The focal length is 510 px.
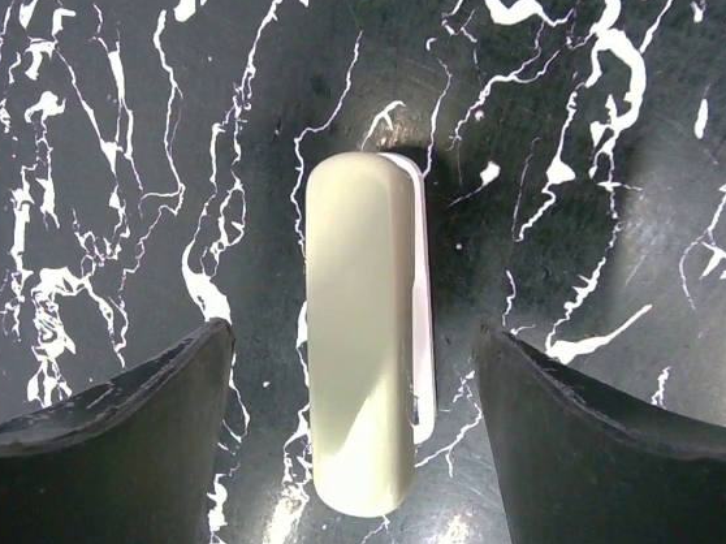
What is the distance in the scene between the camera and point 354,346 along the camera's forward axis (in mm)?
141

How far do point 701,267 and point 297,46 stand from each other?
0.479 ft

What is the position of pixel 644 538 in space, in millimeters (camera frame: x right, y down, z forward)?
(36, 34, 65)

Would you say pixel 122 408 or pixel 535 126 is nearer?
pixel 122 408

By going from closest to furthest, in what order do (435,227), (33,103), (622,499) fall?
(622,499) → (435,227) → (33,103)

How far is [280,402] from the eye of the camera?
0.701 ft

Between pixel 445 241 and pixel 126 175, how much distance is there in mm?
132

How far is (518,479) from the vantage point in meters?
0.11

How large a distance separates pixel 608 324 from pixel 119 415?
145 mm

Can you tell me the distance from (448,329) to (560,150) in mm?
70

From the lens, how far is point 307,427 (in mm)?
213

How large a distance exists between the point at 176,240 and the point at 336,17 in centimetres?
10.6

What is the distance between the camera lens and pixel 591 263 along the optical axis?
0.530 ft

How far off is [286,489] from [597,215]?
0.560 ft

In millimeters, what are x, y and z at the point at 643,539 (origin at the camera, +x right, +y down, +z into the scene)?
(36, 34, 65)

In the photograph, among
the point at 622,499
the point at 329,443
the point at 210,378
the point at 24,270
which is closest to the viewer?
the point at 622,499

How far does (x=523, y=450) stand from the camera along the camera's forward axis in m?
0.11

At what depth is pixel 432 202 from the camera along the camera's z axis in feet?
0.56

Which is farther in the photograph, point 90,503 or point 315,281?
point 315,281

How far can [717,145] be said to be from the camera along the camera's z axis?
5.62 inches

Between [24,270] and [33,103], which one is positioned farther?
[24,270]

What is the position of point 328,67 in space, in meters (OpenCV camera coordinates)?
(-0.012, -0.069, 0.170)

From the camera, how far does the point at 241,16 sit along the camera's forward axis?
0.572ft
